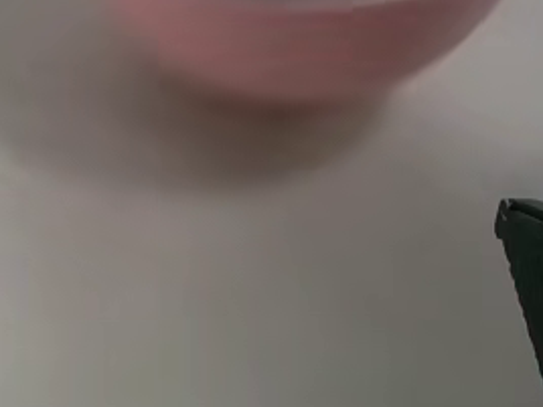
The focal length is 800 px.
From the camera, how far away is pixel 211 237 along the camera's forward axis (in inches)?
8.55

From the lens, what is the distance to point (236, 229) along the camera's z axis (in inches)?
8.64

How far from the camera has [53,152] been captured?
0.23 m

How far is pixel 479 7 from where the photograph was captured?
199 mm

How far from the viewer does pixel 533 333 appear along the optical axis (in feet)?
0.33
